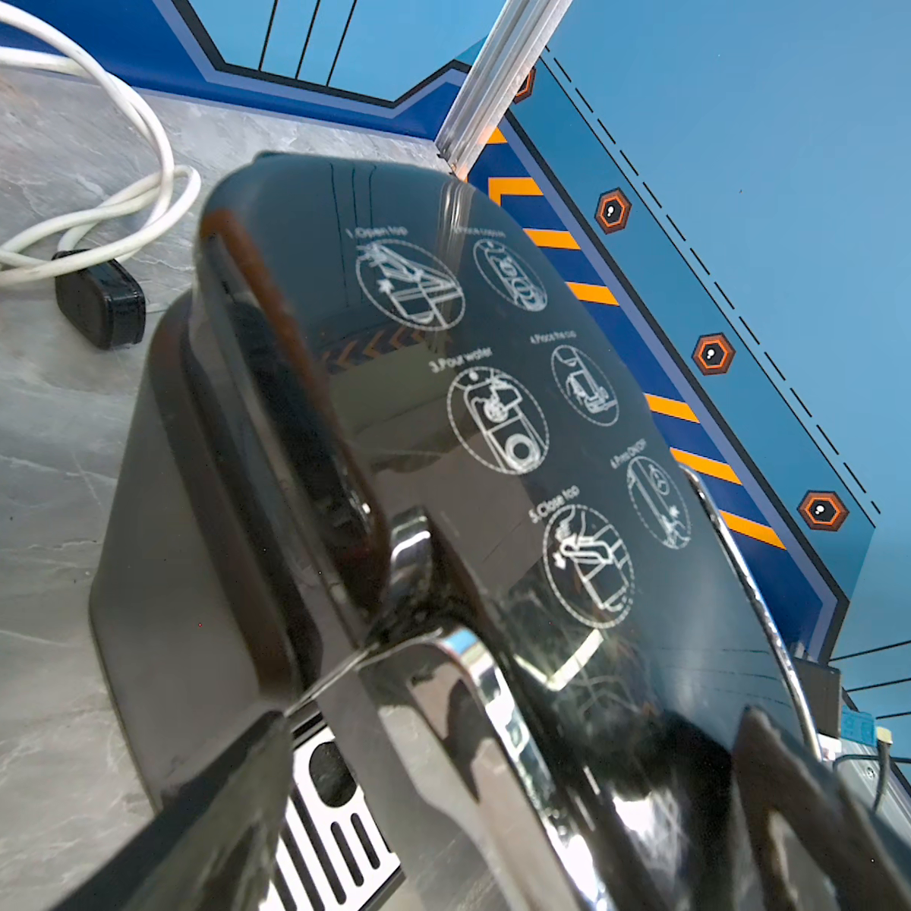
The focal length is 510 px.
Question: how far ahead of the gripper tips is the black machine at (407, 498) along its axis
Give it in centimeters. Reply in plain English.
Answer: About 1.1 cm, forward only.

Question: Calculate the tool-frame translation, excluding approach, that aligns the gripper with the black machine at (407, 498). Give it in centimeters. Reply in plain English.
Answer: It's 1.8 cm to the left and 4.2 cm up.

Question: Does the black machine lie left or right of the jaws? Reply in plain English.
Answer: Left, that's it.

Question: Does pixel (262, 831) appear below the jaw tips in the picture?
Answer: Yes.

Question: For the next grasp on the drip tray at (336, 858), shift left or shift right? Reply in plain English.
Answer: Left!

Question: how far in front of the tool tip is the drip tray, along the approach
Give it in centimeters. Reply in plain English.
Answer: Estimated 6.7 cm.

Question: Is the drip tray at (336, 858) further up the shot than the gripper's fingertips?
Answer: No.

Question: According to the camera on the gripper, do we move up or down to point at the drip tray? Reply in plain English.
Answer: Down, in the camera frame.

